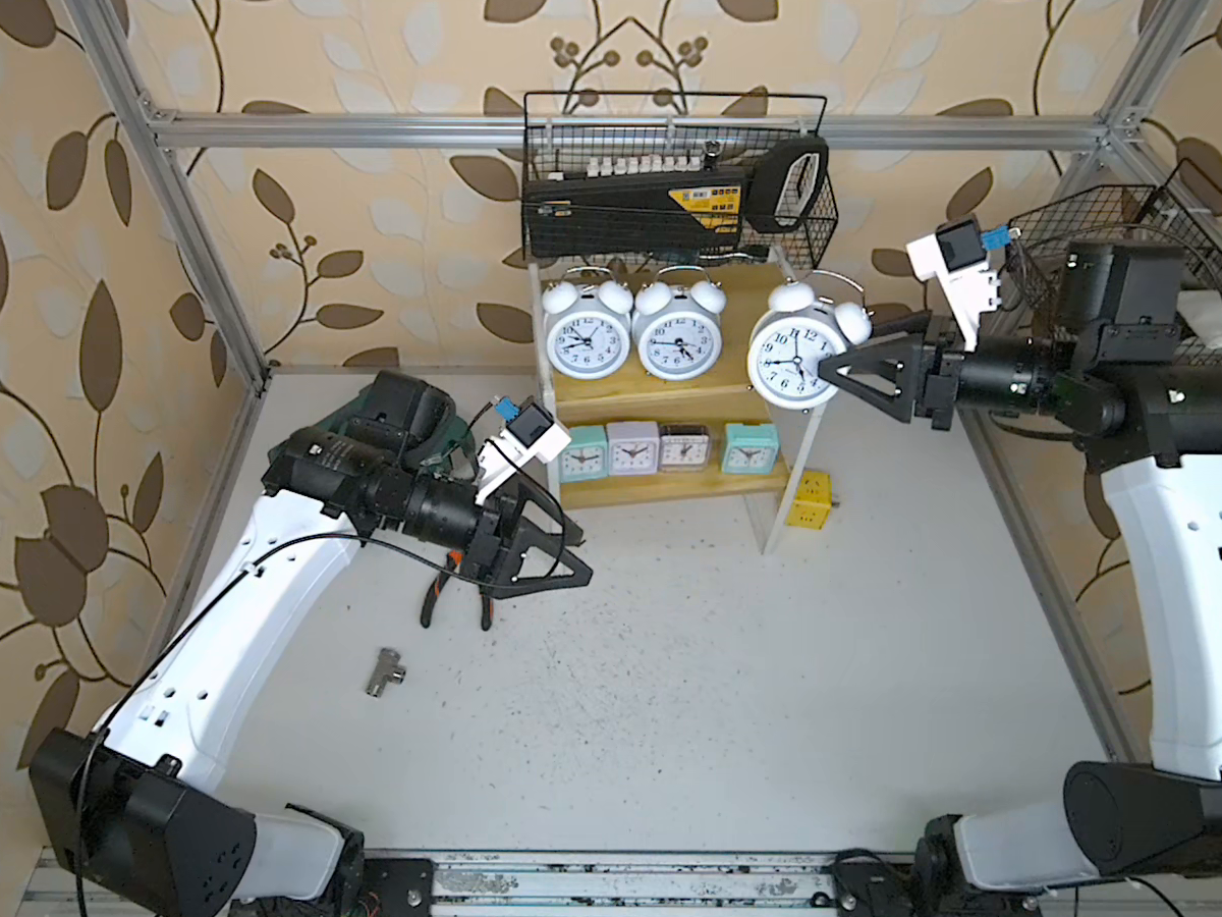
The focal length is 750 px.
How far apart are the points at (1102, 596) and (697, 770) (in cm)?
59.1
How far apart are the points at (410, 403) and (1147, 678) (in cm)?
92.0
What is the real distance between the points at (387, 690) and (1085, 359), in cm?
77.1
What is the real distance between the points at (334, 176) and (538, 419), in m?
0.602
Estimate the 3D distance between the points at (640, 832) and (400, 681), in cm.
32.2
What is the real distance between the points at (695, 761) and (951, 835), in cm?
26.9
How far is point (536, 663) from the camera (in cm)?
91.7
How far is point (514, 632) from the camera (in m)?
0.945
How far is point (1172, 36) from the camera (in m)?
0.829
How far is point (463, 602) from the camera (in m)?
0.971
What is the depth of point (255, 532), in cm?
48.7
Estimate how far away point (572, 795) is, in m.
0.827
